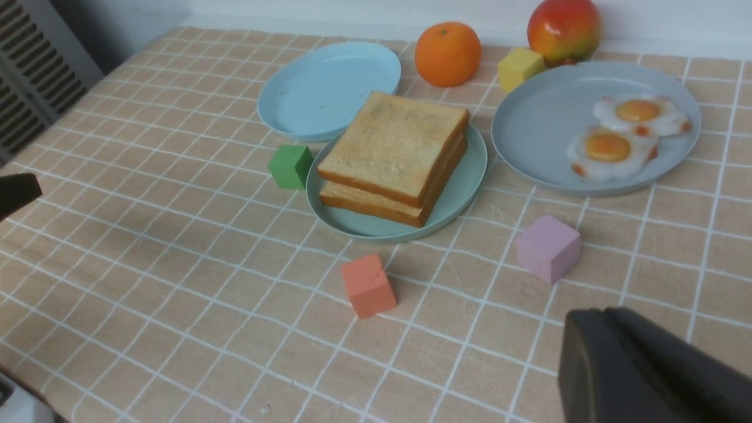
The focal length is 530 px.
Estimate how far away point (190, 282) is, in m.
0.524
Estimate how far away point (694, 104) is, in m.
0.492
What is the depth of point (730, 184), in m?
0.446
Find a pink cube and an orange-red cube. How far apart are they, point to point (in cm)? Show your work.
Pink cube: at (549, 248), depth: about 40.8 cm
Orange-red cube: at (369, 285), depth: about 42.6 cm
Offset in the image plane: about 14.1 cm
Depth offset = 42.6 - 40.8 = 1.8 cm
Distance = sqrt(offset in the image plane^2 + depth offset^2) = sqrt(14.1^2 + 1.8^2) = 14.2 cm
